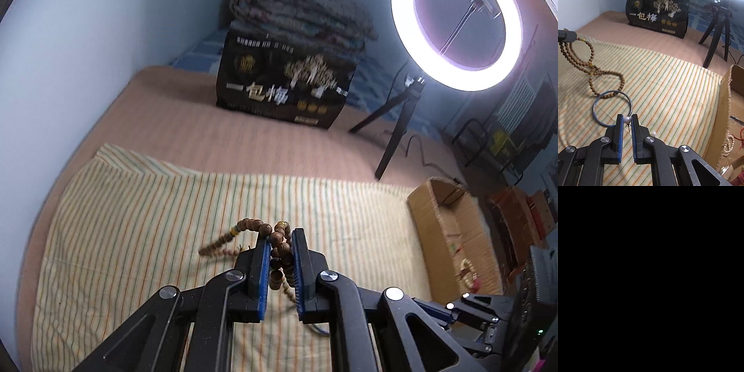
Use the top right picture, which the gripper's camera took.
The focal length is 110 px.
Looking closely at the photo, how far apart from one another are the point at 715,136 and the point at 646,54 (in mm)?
240

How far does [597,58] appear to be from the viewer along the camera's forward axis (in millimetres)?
262

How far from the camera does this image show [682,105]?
0.667 feet

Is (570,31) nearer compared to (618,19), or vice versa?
(570,31)

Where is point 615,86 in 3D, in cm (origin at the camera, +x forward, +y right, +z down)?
(21.7, -6.9, -1.4)

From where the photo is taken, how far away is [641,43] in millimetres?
317

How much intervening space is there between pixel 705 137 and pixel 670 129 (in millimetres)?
66

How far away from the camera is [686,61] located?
274mm

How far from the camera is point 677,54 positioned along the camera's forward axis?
0.30 metres

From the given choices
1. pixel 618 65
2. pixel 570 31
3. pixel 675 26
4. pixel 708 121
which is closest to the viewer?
pixel 570 31

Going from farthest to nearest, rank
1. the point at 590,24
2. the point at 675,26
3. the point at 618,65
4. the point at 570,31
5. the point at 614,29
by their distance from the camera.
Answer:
the point at 590,24
the point at 614,29
the point at 675,26
the point at 618,65
the point at 570,31

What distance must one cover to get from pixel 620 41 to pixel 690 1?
2.879 feet

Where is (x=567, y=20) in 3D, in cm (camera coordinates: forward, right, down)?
(31.5, -34.5, -32.2)

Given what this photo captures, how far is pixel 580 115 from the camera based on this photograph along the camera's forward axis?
0.17m

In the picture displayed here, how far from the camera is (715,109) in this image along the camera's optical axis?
202 mm

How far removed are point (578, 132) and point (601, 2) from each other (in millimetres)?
623

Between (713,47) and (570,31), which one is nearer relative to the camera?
(570,31)

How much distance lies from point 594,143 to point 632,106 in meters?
0.13

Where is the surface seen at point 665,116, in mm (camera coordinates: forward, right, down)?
(188, 26, 39)

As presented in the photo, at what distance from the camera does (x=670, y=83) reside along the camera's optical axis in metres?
0.23

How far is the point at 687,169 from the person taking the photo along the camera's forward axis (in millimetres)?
51

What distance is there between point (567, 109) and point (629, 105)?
0.12 metres

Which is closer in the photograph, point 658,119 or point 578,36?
point 658,119
